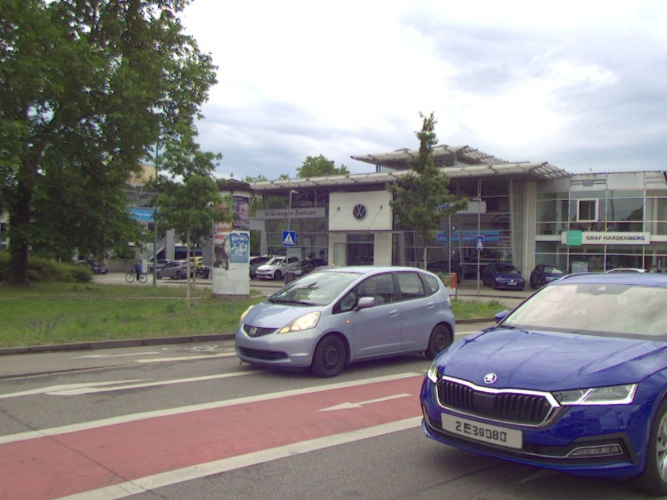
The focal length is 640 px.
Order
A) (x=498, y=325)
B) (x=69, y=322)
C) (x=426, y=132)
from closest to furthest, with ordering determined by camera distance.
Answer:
1. (x=498, y=325)
2. (x=69, y=322)
3. (x=426, y=132)

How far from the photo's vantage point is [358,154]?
182 feet

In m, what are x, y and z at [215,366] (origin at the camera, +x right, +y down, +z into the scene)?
(-1.72, 1.64, 9.30)

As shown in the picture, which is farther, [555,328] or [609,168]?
[609,168]

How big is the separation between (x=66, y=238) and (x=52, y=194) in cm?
253

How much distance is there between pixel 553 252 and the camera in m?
45.4

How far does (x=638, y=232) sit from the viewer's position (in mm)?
40543

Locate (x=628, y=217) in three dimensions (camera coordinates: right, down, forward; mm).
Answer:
(20995, -2238, 46944)

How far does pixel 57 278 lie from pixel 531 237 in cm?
2992

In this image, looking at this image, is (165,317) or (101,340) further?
(165,317)

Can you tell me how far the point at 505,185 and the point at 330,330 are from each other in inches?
1714

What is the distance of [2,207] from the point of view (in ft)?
87.5

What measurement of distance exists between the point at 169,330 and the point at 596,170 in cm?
3578

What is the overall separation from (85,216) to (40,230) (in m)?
1.91

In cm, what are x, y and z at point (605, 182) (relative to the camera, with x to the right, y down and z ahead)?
(1712, -410, 4155)

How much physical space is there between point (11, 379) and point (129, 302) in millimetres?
14052

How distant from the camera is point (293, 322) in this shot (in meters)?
8.60

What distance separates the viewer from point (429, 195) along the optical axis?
23.0 meters

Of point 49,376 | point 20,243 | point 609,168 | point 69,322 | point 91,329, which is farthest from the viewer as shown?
point 609,168

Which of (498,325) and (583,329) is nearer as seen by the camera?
(583,329)

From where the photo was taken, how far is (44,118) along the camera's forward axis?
24.3 m

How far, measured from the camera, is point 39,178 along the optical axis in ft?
94.0

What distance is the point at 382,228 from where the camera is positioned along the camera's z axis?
46.1 m
